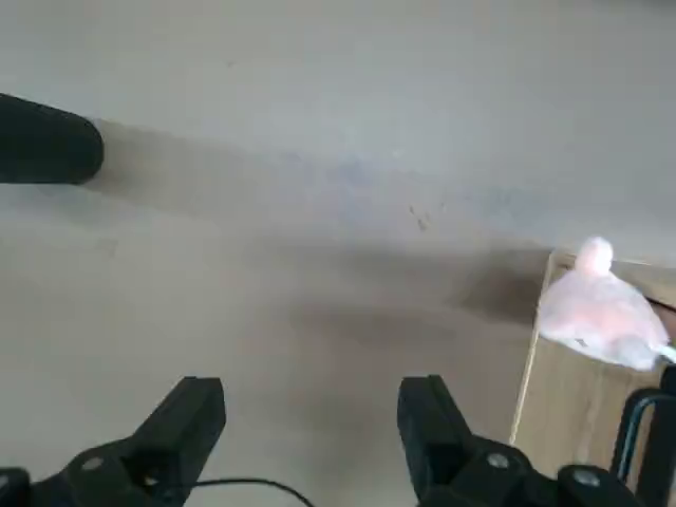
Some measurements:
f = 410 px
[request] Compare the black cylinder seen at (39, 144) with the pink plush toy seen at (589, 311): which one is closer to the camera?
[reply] The pink plush toy
